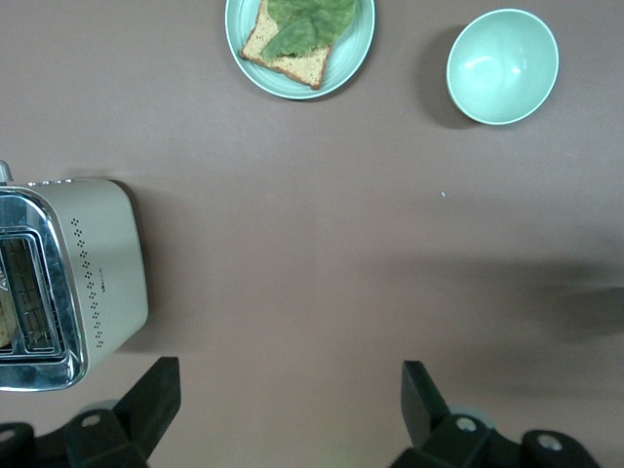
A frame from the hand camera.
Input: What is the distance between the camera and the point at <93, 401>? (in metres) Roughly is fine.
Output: Approximately 0.67 metres.
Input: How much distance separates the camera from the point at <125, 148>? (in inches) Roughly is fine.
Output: Approximately 23 inches.
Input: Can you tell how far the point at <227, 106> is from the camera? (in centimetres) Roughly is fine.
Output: Approximately 55 centimetres.
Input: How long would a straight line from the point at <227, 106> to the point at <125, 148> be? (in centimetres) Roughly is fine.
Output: Approximately 17 centimetres.
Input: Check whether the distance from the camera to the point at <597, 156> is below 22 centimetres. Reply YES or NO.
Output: NO.
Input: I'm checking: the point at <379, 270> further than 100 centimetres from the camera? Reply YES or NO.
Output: NO.
